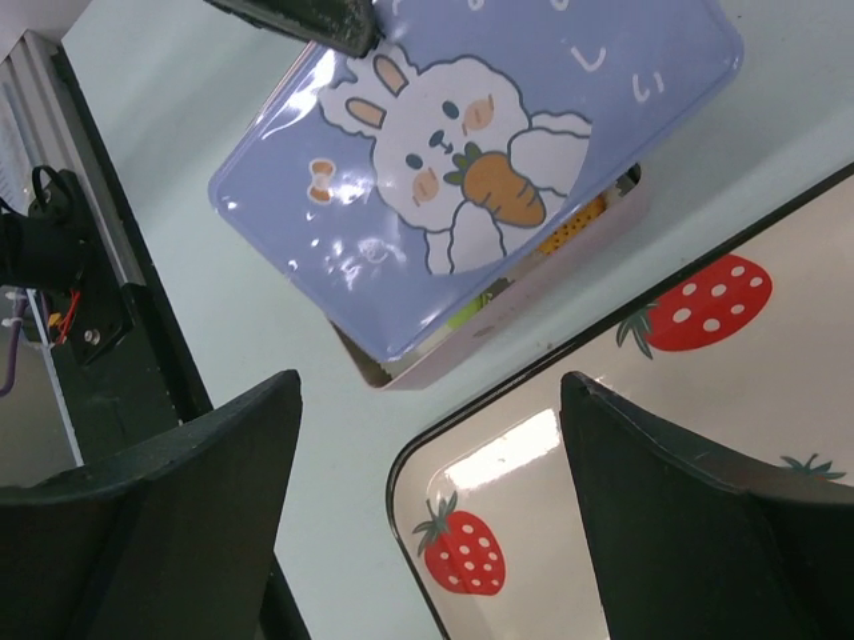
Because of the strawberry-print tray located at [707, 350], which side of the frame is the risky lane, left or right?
right
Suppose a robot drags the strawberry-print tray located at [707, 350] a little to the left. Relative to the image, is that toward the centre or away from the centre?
toward the centre
